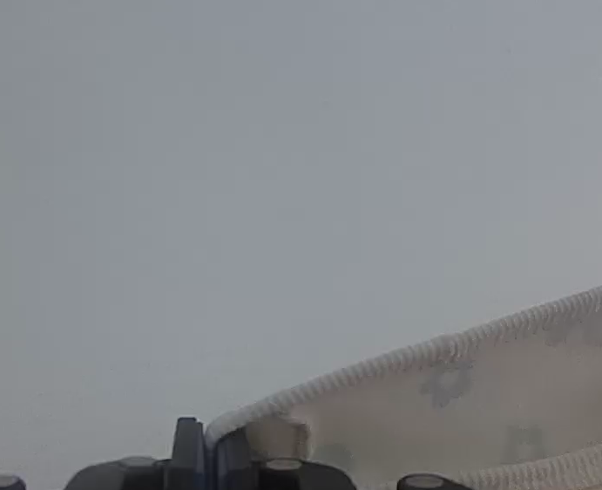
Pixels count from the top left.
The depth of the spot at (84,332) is 629 millimetres.
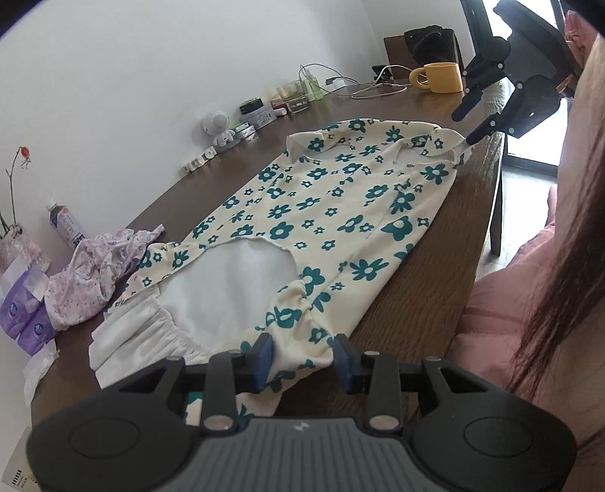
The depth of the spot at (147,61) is 559 millimetres.
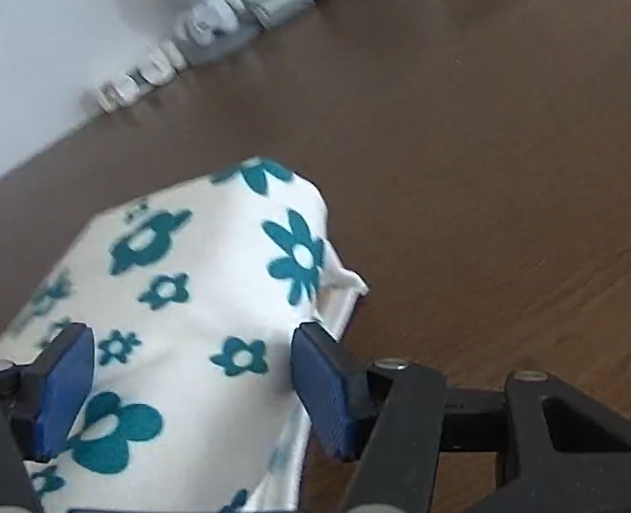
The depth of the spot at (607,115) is 247 millimetres.
